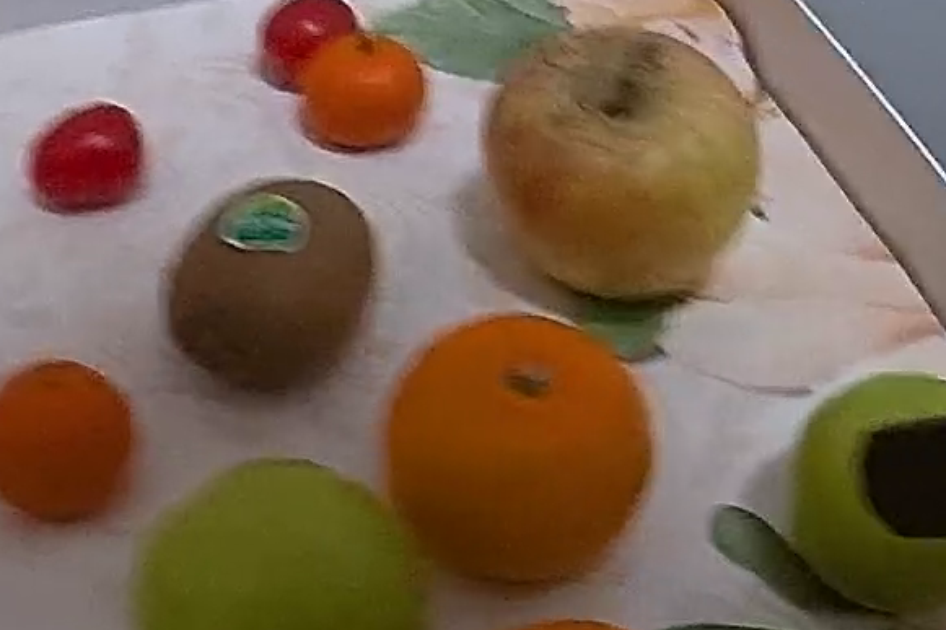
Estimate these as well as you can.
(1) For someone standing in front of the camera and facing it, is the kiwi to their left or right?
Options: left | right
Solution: right
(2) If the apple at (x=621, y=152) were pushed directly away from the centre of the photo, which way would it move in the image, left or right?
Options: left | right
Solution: right
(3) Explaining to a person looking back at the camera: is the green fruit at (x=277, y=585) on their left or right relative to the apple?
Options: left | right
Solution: right
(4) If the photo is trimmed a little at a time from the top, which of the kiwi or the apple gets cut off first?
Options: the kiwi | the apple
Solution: the apple
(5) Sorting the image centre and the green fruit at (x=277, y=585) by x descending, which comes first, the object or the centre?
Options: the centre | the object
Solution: the centre
